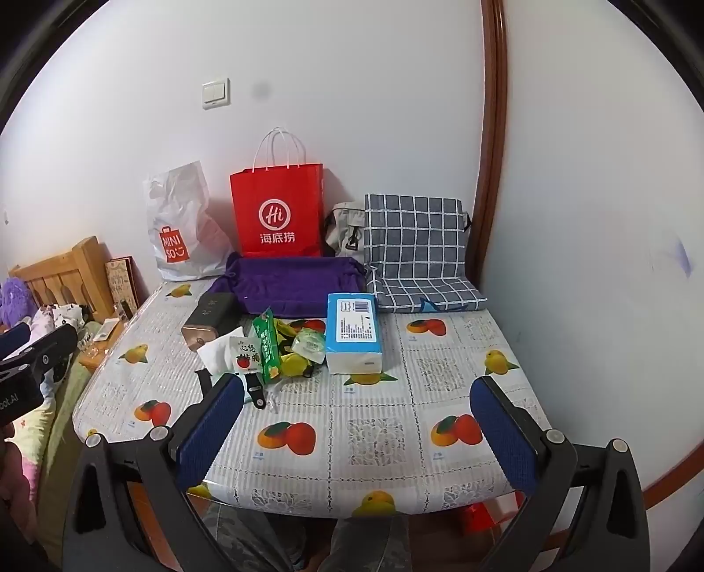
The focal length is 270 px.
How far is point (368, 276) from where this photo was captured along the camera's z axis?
650 millimetres

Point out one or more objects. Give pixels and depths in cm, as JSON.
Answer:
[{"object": "red paper bag", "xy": [277, 211], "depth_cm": 65.2}, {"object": "grey checked cushion", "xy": [418, 251], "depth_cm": 66.7}, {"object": "purple cloth", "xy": [286, 286], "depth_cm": 65.4}, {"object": "blue-white tissue pack", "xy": [354, 332], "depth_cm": 44.4}, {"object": "white plastic bag", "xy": [178, 229], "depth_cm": 56.3}]

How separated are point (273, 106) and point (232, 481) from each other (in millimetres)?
844

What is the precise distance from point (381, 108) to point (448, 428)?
771 millimetres

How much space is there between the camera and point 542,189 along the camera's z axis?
50.1 centimetres

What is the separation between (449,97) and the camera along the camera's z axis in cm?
59.6

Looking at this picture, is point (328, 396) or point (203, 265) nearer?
point (328, 396)

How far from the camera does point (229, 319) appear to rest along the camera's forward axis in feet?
1.62

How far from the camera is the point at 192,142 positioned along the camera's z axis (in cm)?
61.4

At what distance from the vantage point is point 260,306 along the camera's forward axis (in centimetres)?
54.4

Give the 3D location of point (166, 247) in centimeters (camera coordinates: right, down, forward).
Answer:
(-51.6, -14.1, 59.4)

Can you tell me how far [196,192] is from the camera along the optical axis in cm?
55.1

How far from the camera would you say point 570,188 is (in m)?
0.41

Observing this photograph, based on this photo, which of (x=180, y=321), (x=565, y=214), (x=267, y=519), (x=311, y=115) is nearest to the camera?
(x=267, y=519)

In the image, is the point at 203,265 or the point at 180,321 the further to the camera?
the point at 203,265

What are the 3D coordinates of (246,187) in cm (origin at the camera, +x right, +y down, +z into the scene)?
(-28.2, -28.5, 61.1)

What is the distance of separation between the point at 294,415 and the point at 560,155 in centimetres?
73.3

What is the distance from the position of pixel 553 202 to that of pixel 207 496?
849mm
